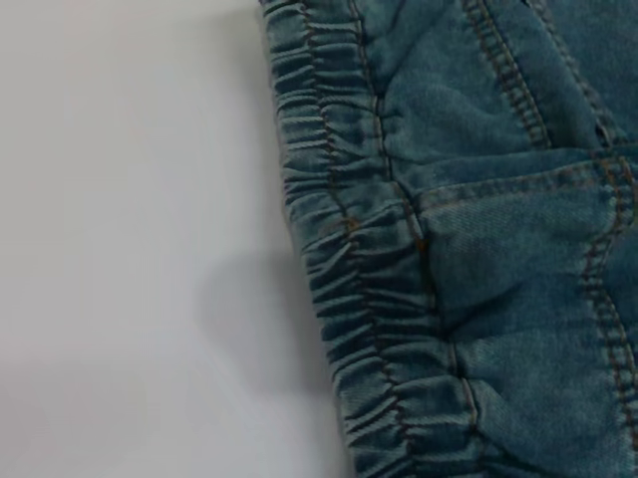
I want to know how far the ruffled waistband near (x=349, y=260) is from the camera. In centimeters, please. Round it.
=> 24 centimeters
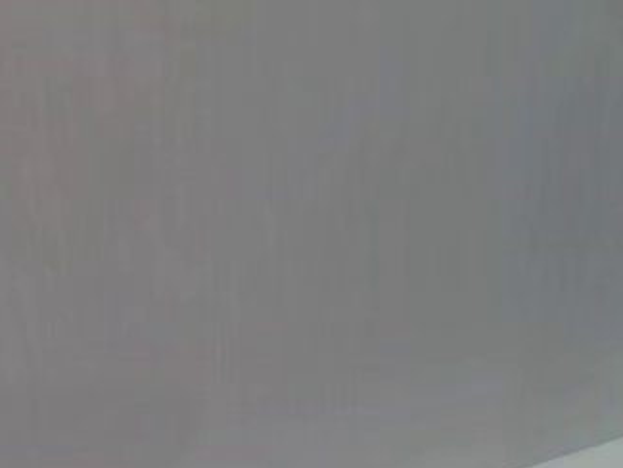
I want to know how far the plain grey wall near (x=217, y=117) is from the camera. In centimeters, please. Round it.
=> 33 centimeters
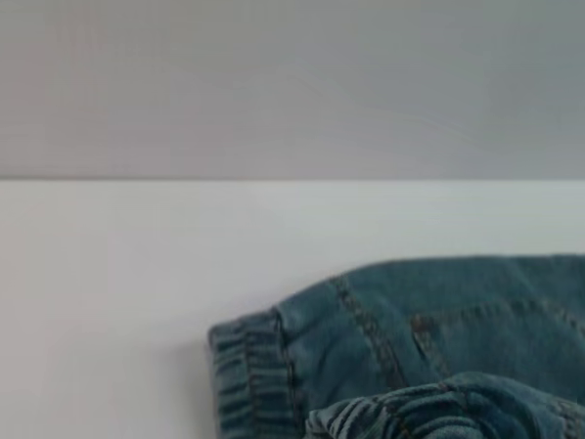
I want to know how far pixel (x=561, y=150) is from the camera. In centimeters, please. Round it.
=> 52 centimeters
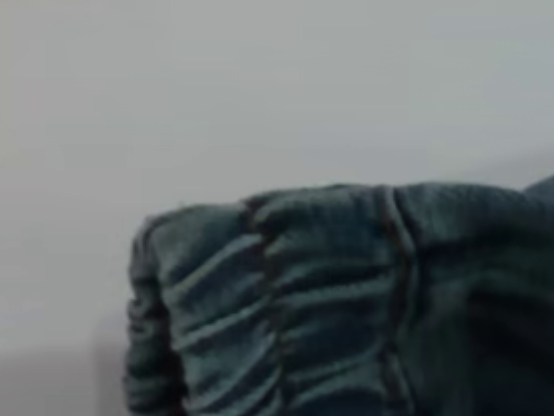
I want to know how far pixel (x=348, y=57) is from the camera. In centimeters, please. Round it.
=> 36 centimeters
